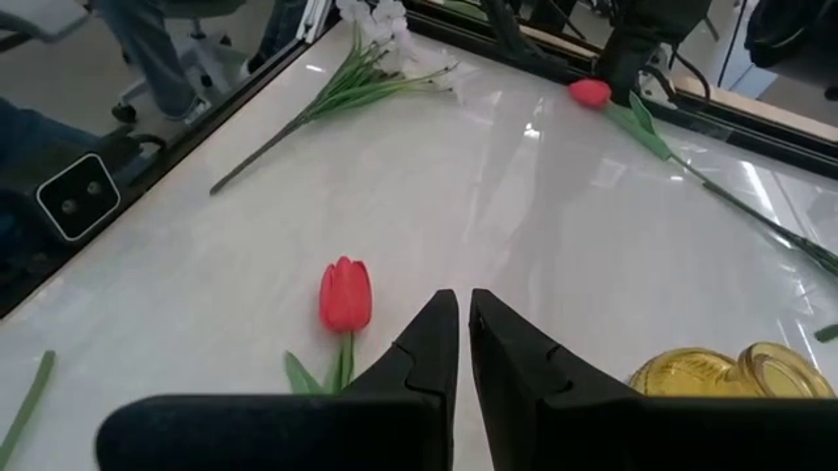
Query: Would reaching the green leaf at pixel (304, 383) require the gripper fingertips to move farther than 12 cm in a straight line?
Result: Yes.
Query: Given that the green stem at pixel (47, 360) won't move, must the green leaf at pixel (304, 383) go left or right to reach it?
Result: Left.
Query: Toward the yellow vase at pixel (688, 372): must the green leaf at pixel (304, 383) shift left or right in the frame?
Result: Right.
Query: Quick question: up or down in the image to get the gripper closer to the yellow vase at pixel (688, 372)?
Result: Down.
